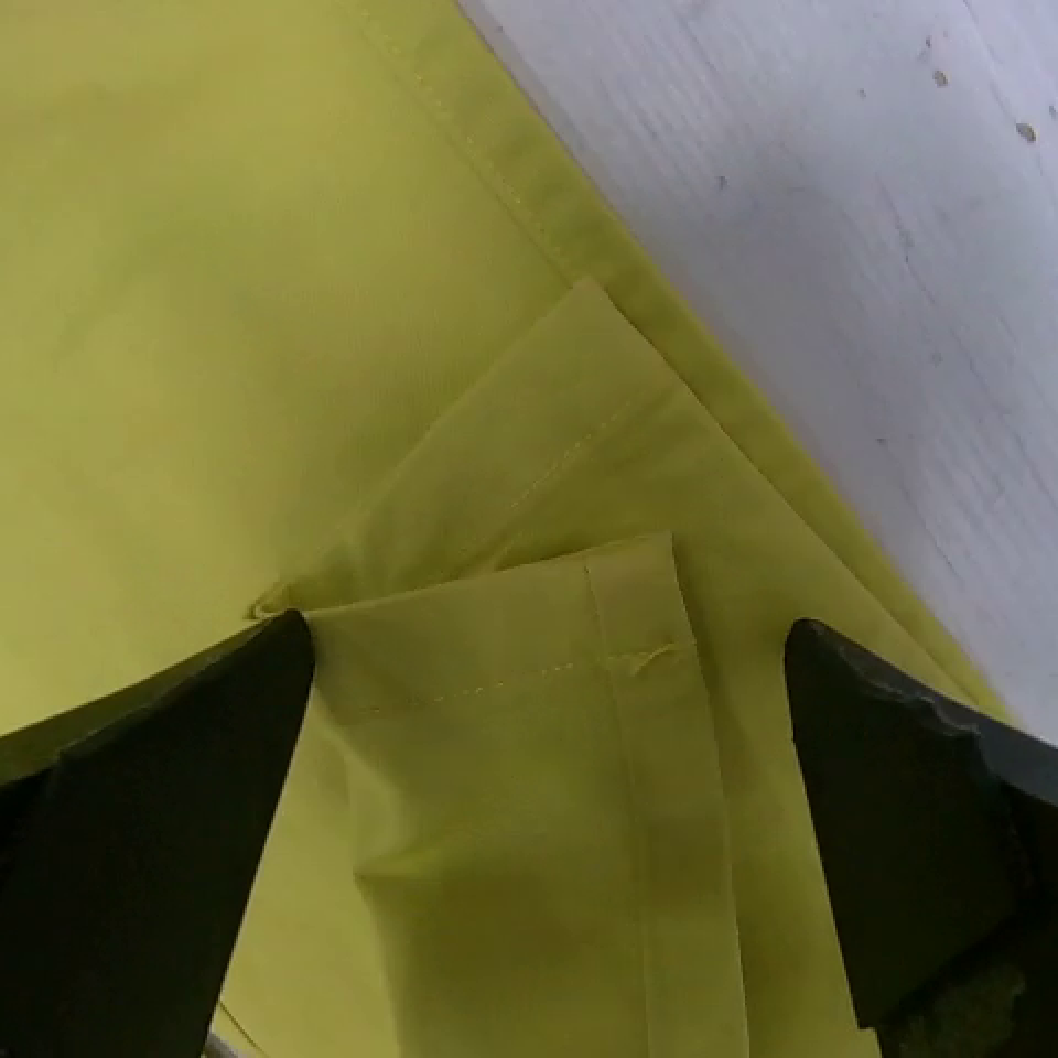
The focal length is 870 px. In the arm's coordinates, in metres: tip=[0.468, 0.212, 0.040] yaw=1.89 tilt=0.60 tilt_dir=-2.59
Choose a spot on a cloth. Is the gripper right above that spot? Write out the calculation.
Cloth: at (217, 252)
Going straight down, the gripper lands at: (553, 622)
Gap right in the picture ≈ -0.060 m
Gap up in the picture ≈ 0.063 m
Picture right, in the arm's axes = (cos(yaw), sin(yaw)) = (cos(1.89), sin(1.89)) = (-0.314, 0.949)
Picture up, in the arm's axes = (-sin(yaw), cos(yaw)) = (-0.949, -0.314)
Move = gap right × picture right + gap up × picture up = -0.060 × (-0.314, 0.949) + 0.063 × (-0.949, -0.314) = (-0.041, -0.077) m
New position = tip + move = (0.468, 0.212) + (-0.041, -0.077) = (0.427, 0.135) m
Distance to move = √((-0.041)² + (-0.077)²) = 0.087 m
Lined up (within 0.02 m)? 0.087 ≥ 0.02, so no
